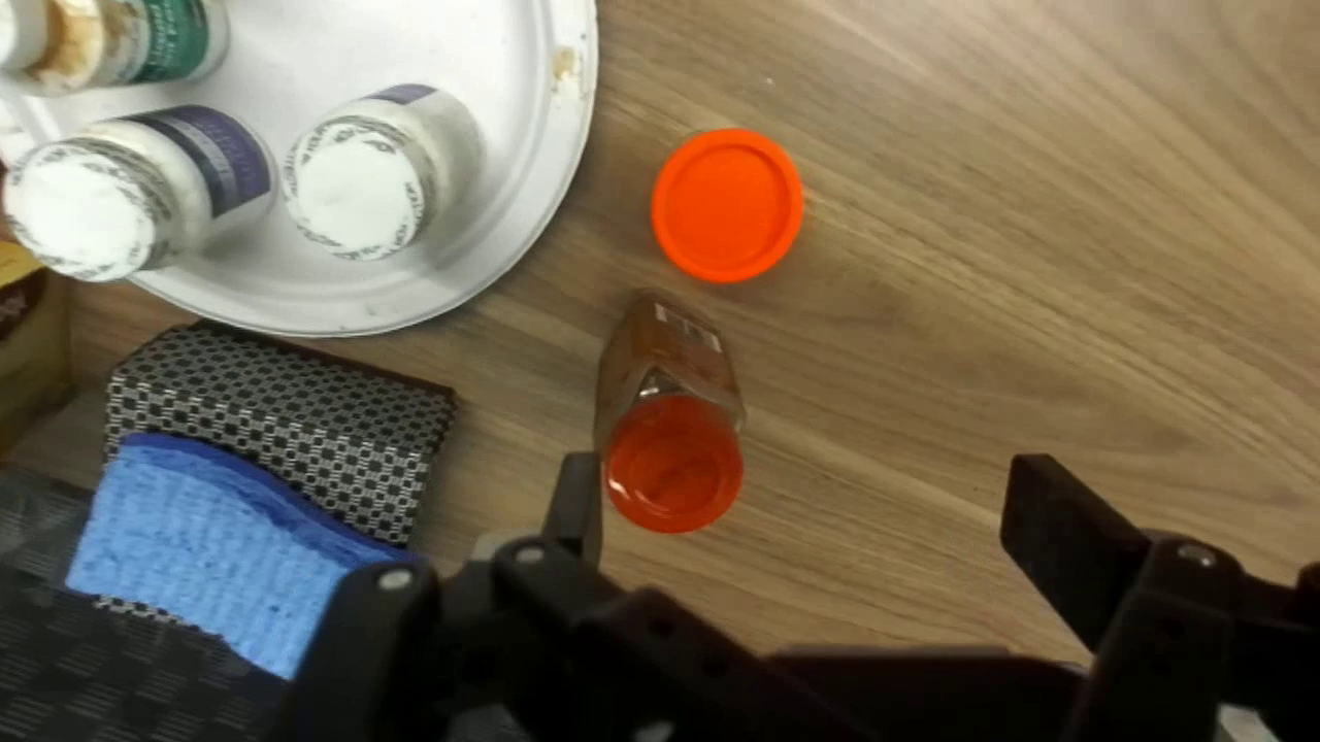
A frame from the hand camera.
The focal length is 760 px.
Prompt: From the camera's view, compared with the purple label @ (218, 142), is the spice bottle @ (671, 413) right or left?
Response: right

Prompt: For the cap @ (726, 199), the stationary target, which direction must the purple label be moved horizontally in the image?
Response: right

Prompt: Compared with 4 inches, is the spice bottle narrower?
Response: yes

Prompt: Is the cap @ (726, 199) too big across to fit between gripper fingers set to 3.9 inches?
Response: no

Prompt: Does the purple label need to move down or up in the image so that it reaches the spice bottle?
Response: down

